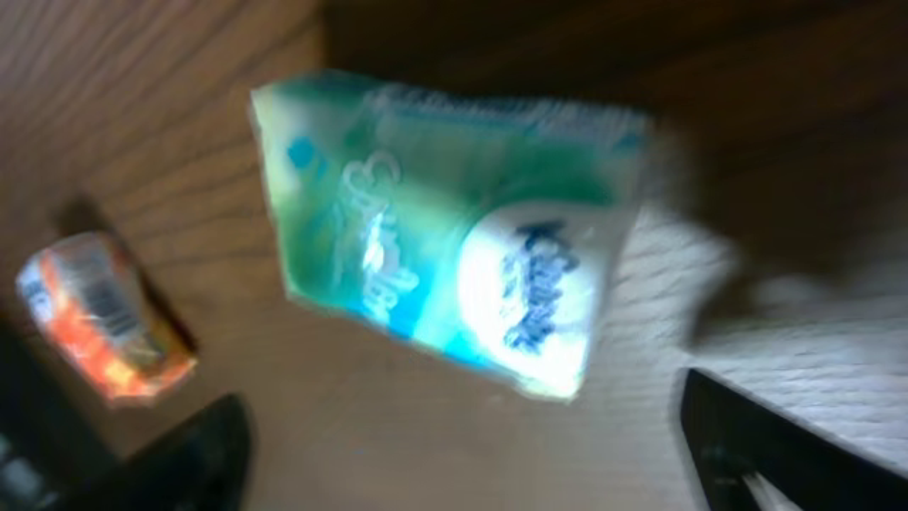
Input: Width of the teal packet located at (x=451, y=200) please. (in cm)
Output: 4.8 centimetres
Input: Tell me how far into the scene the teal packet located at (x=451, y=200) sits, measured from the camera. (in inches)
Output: 3.0 inches
